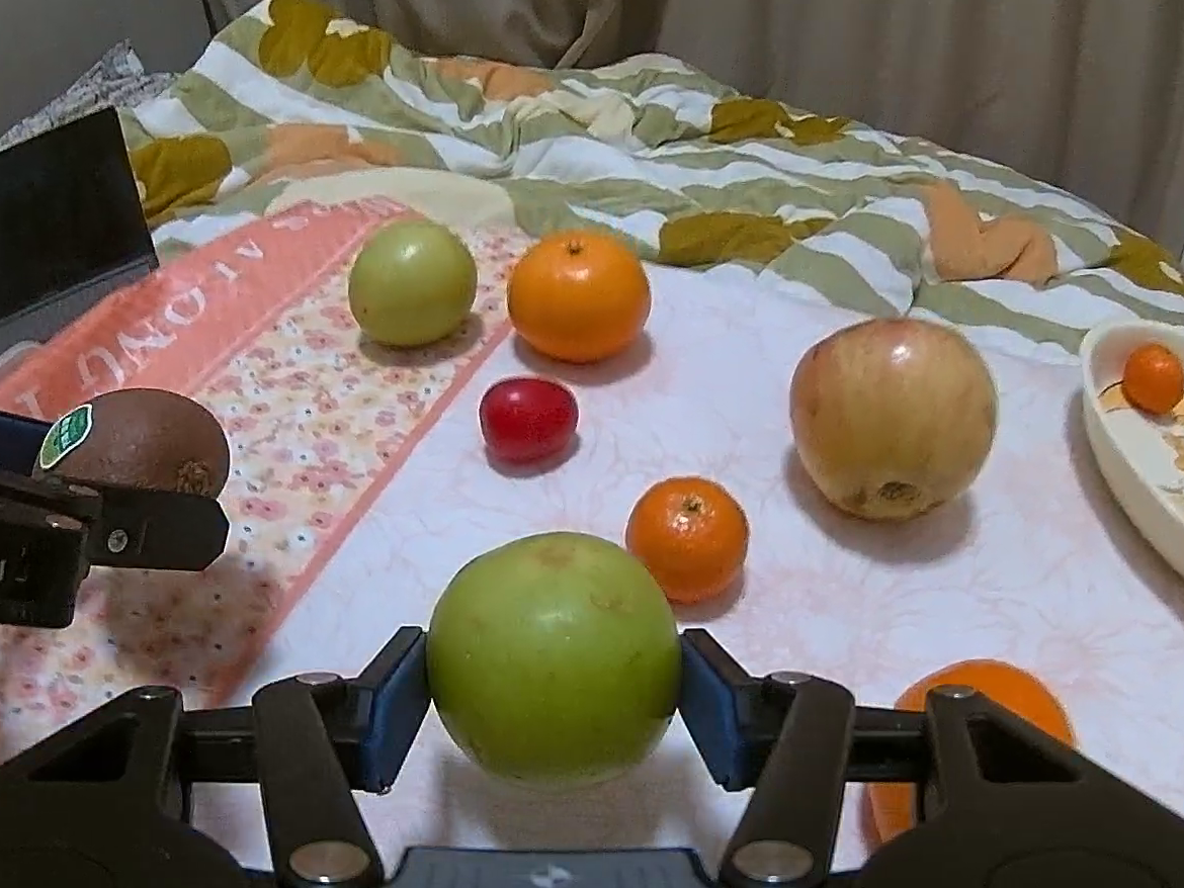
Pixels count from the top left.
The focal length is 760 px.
The real width of the green apple is roughly 44 mm.
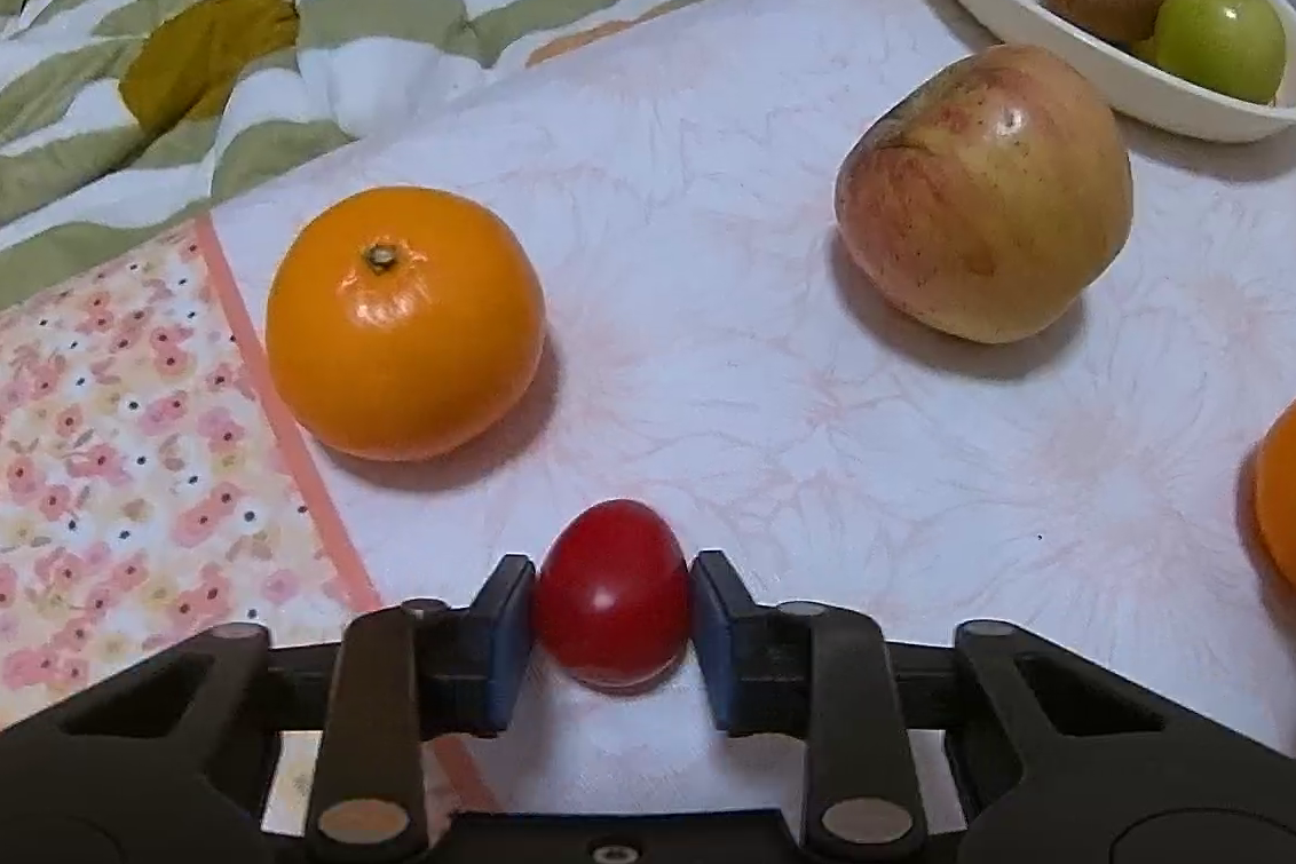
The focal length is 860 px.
The real width of the orange is roughly 57 mm.
